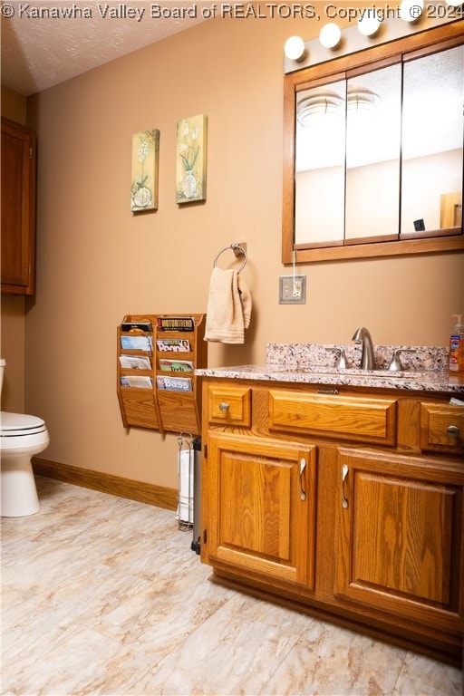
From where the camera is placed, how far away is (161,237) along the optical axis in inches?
105

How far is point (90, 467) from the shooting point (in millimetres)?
3023

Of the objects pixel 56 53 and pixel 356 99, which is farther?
pixel 56 53

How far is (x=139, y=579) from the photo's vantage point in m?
1.90

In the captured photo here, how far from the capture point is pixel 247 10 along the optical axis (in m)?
2.34

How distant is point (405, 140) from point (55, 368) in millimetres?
2485

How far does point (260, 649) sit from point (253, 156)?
207 cm

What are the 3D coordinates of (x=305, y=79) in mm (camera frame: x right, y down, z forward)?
(336, -1223, 2152)

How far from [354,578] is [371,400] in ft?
1.89

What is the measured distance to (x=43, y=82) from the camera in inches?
123

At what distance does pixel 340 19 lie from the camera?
81.7 inches

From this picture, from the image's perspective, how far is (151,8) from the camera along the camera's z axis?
2434 millimetres

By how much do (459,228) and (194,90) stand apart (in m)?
1.58

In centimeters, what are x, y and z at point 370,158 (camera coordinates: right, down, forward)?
(59, -81, 201)

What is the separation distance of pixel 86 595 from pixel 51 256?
222cm

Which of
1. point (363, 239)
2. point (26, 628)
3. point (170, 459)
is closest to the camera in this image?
point (26, 628)

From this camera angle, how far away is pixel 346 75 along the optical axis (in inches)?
81.4

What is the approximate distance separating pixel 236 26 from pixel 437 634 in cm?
271

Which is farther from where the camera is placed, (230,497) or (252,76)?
(252,76)

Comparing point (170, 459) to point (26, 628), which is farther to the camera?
point (170, 459)

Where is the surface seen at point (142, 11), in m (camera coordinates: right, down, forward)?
(-0.46, -1.74, 2.45)

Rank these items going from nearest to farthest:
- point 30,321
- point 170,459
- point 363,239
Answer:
point 363,239 → point 170,459 → point 30,321

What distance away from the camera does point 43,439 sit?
2.59m
